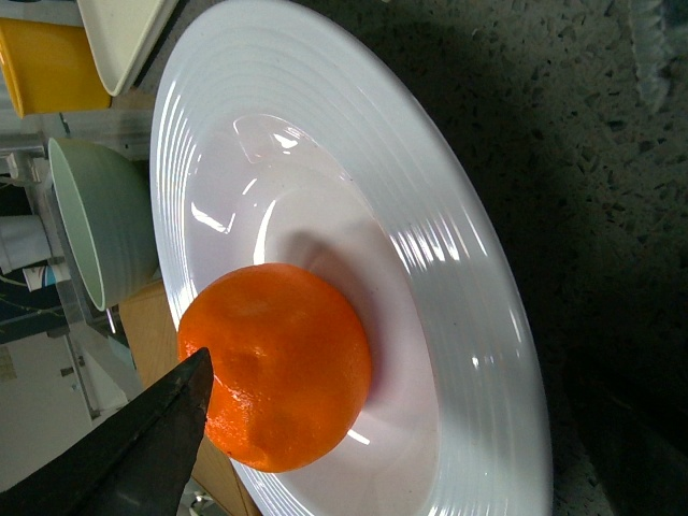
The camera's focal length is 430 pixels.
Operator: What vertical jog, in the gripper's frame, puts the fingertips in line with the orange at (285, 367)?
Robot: 2.3 centimetres down
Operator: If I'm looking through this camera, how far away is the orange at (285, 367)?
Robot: 13.0 centimetres
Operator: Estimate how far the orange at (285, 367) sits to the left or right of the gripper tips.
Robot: 2.6 centimetres left
